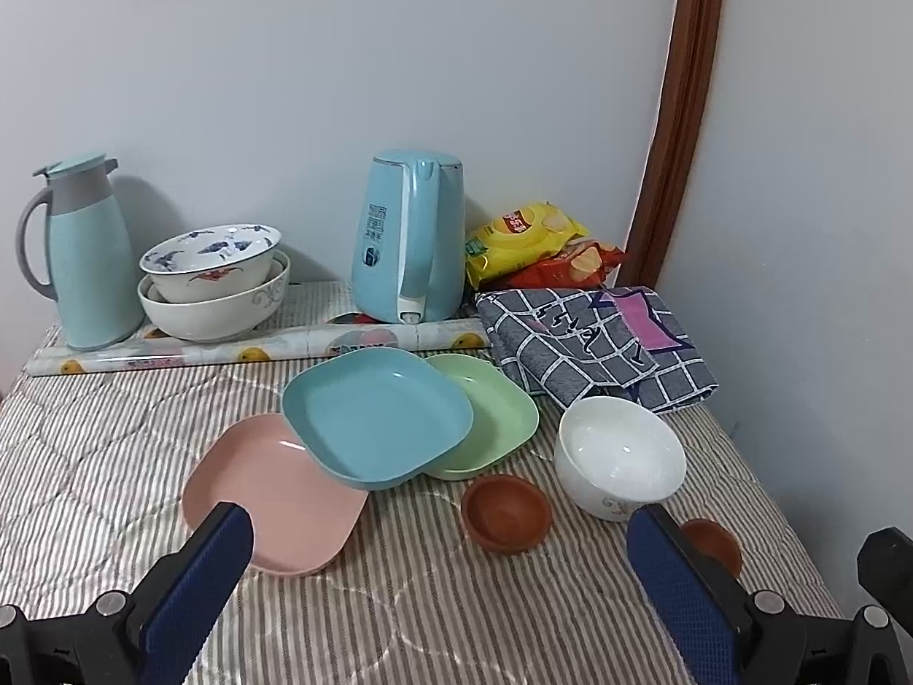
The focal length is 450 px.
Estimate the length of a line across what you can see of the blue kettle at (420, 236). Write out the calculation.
Physical size ~ 12.7 cm
Edge pixels: (356, 236), (464, 236)
Apparent size = 464 - 356 = 108 px
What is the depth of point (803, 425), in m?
0.45
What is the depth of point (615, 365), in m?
0.49
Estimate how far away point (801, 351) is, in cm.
44.9
